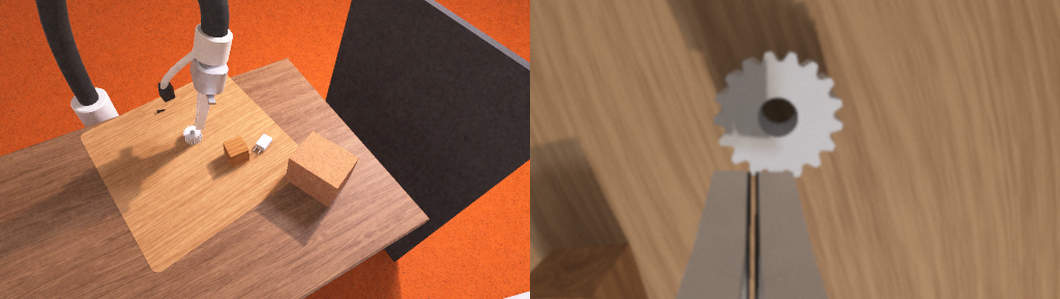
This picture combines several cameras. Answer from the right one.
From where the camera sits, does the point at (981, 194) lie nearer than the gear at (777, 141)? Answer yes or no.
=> no
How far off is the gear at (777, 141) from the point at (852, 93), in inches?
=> 1.5 in
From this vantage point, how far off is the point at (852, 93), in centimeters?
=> 15.1 cm
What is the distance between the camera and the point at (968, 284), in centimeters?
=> 17.6 cm
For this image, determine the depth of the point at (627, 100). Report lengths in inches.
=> 5.9 in
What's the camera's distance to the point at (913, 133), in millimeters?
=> 156 mm
